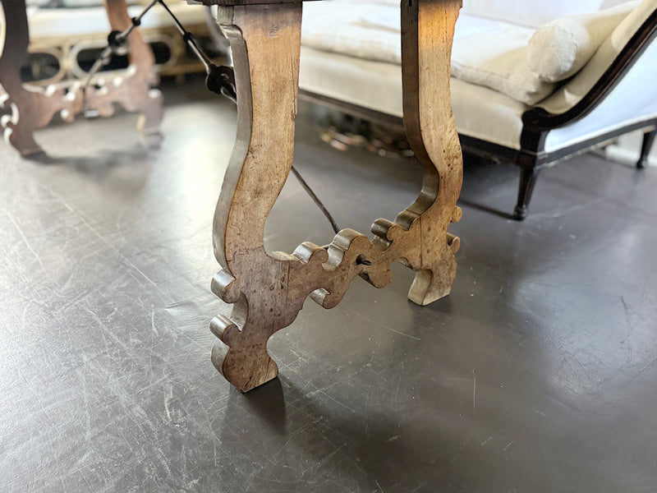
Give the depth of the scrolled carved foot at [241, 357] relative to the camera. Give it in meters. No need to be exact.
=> ~1.94 m
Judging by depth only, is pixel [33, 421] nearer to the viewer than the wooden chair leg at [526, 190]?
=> Yes
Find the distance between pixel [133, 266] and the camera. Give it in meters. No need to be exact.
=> ~2.36 m
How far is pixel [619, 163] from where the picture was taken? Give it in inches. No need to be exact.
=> ~121 in
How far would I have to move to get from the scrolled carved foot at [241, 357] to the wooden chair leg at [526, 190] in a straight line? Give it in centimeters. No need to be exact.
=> ~105 cm
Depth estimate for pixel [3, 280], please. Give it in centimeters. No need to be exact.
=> ~229 cm
